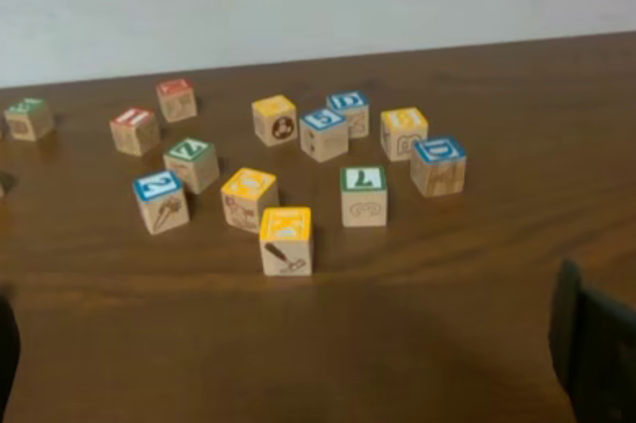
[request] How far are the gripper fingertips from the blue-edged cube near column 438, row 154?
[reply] 30.7 cm.
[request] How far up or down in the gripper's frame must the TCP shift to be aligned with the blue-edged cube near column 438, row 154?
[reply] Down by 9.1 cm.
